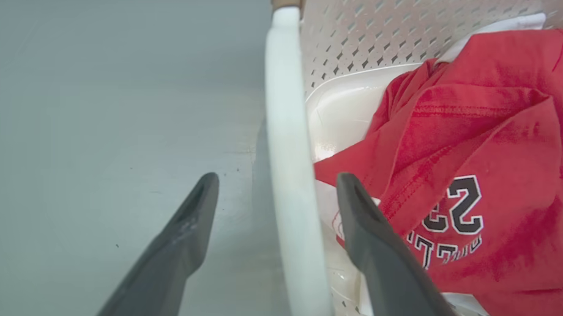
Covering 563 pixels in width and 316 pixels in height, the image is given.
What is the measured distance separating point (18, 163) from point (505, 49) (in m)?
0.32

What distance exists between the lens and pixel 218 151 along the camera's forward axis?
21.7 cm

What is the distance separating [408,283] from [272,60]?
0.06 metres

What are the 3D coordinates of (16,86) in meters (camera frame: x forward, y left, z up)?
(0.207, 0.194, 0.052)

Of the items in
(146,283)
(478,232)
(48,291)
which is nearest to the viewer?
(146,283)

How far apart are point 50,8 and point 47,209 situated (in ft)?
0.49

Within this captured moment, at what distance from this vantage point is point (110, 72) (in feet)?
0.70

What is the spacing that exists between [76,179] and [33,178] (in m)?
0.03

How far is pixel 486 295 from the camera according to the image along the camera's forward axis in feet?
0.56

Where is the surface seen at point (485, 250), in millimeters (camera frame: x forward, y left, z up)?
(170, -117, -53)

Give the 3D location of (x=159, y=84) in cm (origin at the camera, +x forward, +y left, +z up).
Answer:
(21.8, 9.0, 5.5)

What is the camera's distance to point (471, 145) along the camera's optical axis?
149mm

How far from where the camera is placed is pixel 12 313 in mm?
197

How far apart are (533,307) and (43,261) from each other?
310 mm

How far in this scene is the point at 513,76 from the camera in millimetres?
152

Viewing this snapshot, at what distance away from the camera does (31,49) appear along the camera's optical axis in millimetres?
209

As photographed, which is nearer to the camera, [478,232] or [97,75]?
[478,232]

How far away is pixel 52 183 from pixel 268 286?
170 mm

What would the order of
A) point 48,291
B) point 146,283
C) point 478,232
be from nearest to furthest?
point 146,283, point 478,232, point 48,291

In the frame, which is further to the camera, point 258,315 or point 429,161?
point 258,315

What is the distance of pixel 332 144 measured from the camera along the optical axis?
0.21 m

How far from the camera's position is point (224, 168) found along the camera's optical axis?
0.22 m

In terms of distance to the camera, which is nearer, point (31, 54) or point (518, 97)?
point (518, 97)
